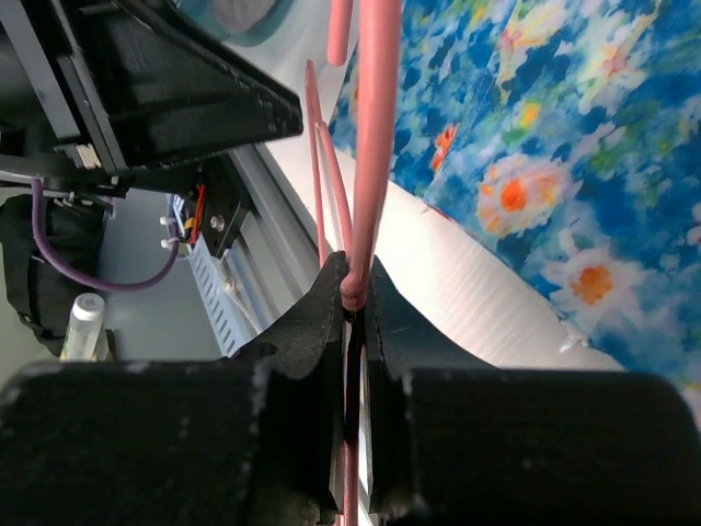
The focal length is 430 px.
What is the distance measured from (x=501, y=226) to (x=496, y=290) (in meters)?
0.03

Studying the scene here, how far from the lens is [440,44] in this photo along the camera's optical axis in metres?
0.22

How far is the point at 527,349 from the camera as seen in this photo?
0.584ft

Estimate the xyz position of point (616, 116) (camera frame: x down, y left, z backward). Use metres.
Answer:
(-0.054, -0.095, -0.154)

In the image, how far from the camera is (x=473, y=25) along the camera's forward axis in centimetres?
20.9

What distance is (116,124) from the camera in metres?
0.19

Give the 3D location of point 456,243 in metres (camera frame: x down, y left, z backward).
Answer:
(-0.011, -0.051, -0.216)

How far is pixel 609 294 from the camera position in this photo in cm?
14.6

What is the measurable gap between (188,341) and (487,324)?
14.22 inches

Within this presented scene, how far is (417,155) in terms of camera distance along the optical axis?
226mm

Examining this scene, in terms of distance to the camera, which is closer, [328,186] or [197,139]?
[197,139]

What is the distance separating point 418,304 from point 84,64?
0.619 feet

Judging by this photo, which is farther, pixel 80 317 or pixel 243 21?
pixel 80 317

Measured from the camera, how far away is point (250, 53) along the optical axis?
0.40 meters

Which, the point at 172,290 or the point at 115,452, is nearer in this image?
the point at 115,452

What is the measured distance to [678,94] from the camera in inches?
5.49

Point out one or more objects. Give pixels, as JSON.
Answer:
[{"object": "hanger wire", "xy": [375, 144]}]
